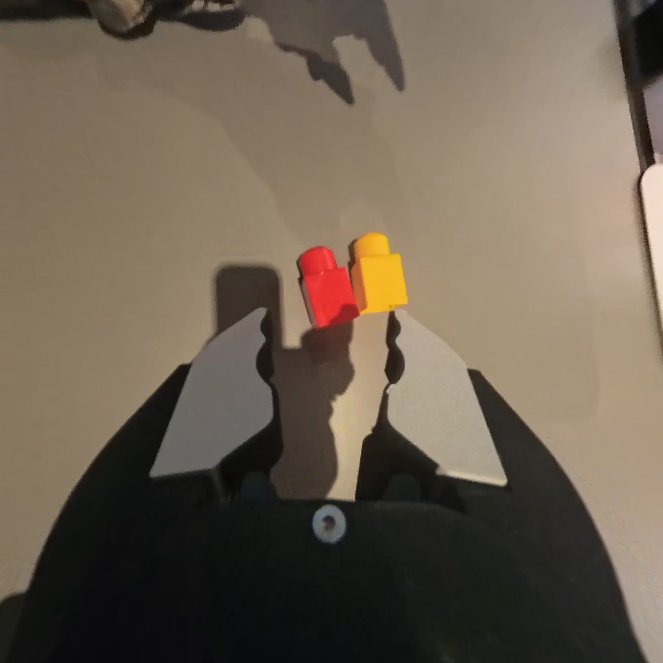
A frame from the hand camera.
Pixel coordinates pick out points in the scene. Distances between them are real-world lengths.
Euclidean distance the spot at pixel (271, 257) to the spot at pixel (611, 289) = 33 centimetres
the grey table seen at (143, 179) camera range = 21 centimetres
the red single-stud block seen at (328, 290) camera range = 20 centimetres
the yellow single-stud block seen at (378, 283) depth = 20 centimetres
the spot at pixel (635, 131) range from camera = 30 centimetres
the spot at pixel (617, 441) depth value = 26 centimetres
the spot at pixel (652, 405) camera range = 27 centimetres
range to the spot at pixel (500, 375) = 25 centimetres
